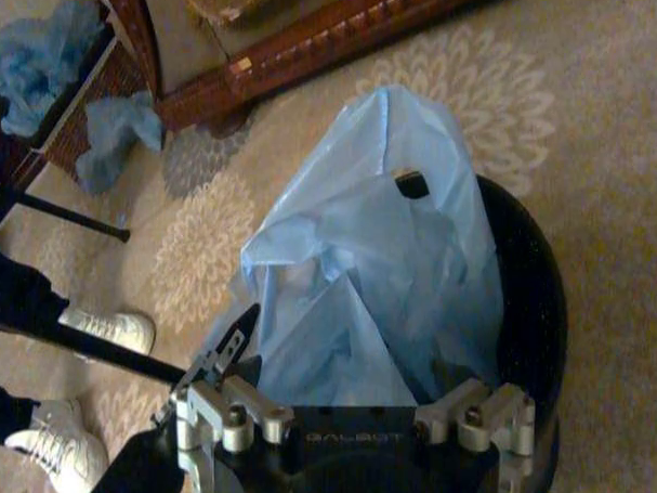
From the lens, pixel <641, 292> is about 17.0 inches away.
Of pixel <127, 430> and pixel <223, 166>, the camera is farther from pixel <223, 166>.
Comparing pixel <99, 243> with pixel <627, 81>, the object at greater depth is pixel <99, 243>.
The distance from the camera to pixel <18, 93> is 46.8 inches.
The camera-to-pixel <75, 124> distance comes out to 46.8 inches.
